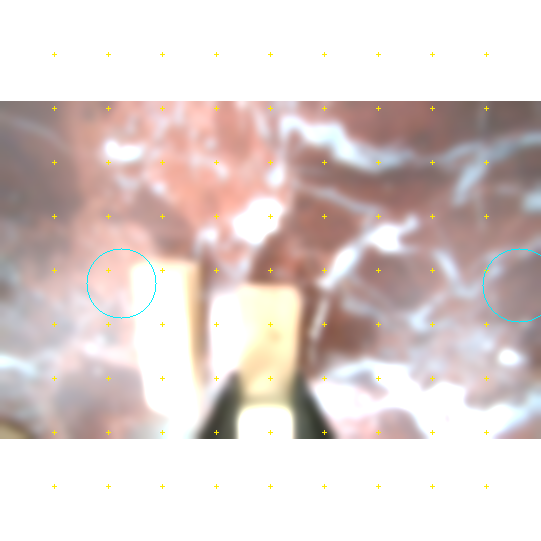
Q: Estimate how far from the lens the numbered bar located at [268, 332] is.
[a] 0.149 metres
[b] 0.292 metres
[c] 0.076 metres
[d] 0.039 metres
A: [c]
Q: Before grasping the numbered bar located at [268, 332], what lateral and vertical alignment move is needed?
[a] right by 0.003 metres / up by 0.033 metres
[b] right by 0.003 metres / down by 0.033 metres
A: [a]
